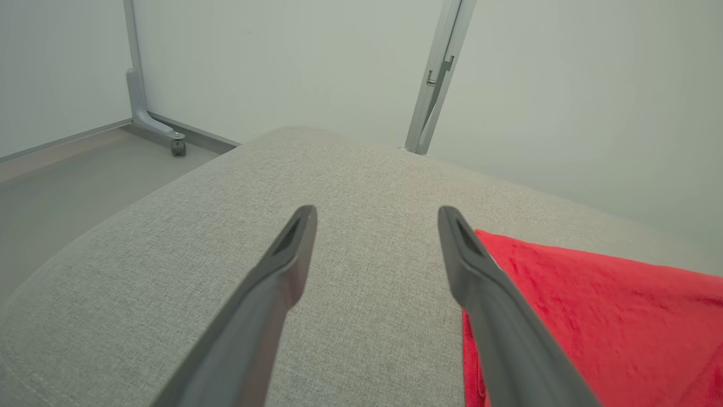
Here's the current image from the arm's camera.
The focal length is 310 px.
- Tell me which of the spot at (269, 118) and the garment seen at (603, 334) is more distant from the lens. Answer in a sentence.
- Comparing the garment seen at (603, 334) and the spot at (269, 118), the more distant object is the spot at (269, 118).
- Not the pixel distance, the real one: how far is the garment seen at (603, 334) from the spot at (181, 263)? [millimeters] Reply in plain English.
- Straight-line distance, the garment seen at (603, 334) to the spot at (181, 263): 316 millimeters.
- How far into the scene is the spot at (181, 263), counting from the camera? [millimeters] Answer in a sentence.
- The spot at (181, 263) is at a depth of 243 millimeters.
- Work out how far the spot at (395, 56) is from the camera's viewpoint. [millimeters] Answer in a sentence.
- The distance from the camera to the spot at (395, 56) comes out to 693 millimeters.
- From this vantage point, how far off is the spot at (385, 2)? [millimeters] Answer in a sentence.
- The distance from the camera to the spot at (385, 2) is 649 millimeters.
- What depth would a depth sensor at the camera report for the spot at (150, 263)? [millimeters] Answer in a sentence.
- Measured from the camera, the spot at (150, 263) is 241 millimeters away.
